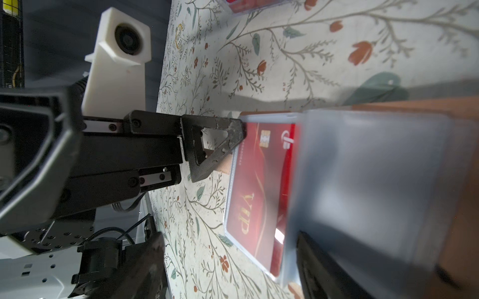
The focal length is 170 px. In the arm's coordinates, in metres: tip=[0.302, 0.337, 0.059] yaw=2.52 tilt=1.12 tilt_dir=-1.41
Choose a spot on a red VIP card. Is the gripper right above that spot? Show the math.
Red VIP card: at (254, 186)
Where the gripper would land: (263, 233)
Gap right in the image ≈ -0.005 m
Gap up in the image ≈ 0.029 m
Image right, in the arm's axes = (cos(yaw), sin(yaw)) = (cos(2.52), sin(2.52)) = (-0.813, 0.582)
Image up, in the arm's axes = (-sin(yaw), cos(yaw)) = (-0.582, -0.813)
Move = gap right · image right + gap up · image up = -0.005 · (-0.813, 0.582) + 0.029 · (-0.582, -0.813) = (-0.013, -0.026) m
Goal = tip + move = (0.302, 0.337) + (-0.013, -0.026) = (0.289, 0.311) m
Length of the move = √((-0.013)² + (-0.026)²) = 0.029 m
Lined up (within 0.02 m)? 0.029 ≥ 0.02, so no
